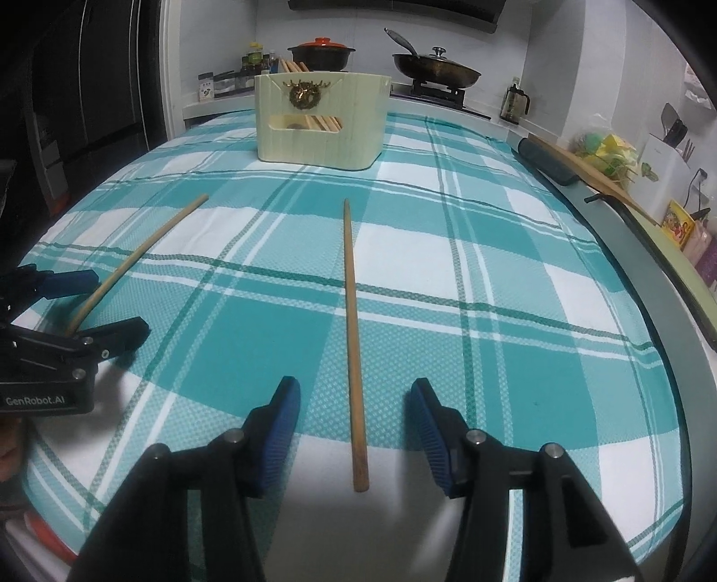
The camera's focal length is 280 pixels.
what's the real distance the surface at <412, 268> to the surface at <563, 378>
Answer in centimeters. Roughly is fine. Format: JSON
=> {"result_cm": 13}
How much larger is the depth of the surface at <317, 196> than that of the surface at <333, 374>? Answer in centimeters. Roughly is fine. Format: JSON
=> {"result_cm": 12}
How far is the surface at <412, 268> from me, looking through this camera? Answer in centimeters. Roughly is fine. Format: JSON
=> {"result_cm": 19}
